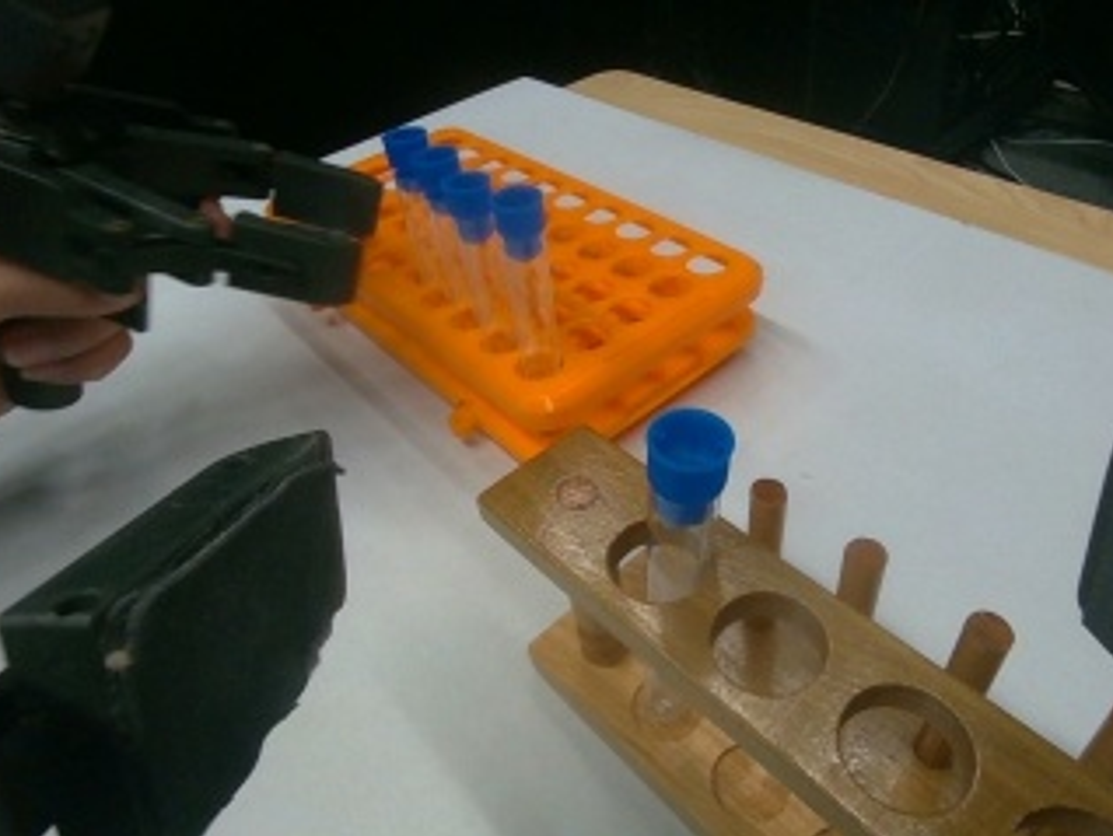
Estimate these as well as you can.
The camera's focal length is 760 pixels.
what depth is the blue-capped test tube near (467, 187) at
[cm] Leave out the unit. 25.1
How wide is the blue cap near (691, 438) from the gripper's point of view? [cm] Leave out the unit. 1.4
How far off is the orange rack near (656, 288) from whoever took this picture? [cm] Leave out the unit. 31.3
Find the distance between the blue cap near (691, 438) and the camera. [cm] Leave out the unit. 14.2
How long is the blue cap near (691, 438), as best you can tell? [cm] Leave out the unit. 2.1
